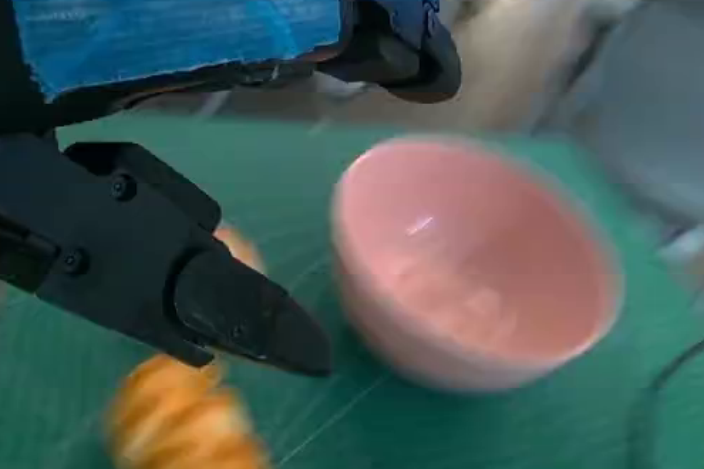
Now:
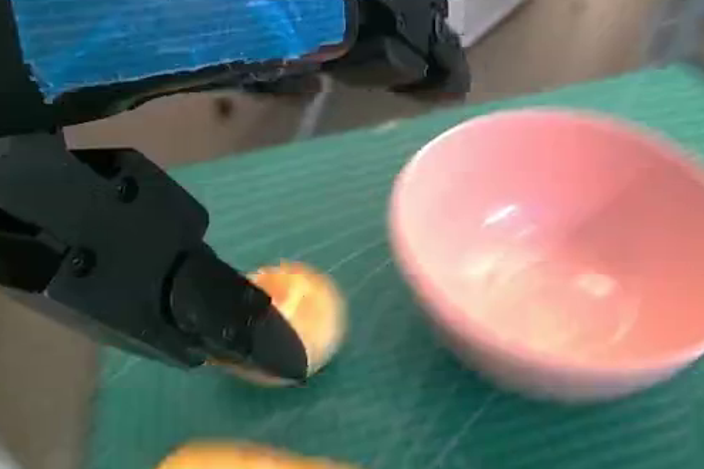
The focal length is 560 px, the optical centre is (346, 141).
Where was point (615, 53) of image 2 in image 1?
[498, 123]
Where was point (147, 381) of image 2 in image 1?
[51, 315]
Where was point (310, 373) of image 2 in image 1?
hidden
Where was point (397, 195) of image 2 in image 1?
[343, 190]
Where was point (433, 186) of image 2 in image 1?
[367, 187]
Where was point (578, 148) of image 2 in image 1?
[489, 183]
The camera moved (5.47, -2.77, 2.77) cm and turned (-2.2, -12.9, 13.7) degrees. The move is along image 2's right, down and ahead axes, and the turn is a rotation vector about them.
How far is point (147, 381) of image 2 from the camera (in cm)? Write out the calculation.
Same point in image 1: (51, 315)
Lens distortion: small
With the camera's turn undone = (51, 315) rotated by (2.2, 12.9, -13.7) degrees = (240, 324)
Shift in x = 240 - 147 = 93 px
Pixels from centre = 240 - 346 = -106 px
Depth = (focal length × move right - pixels from centre × move ahead) / shift = (560 × 5.47 - (-106) × 2.77) / 93 = (3063.2 - (-293.62)) / 93 = 3356.82 / 93 = 36.1 cm
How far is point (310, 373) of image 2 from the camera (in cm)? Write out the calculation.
Same point in image 1: hidden, so can't triangulate
Depth ≈ 35.1 cm
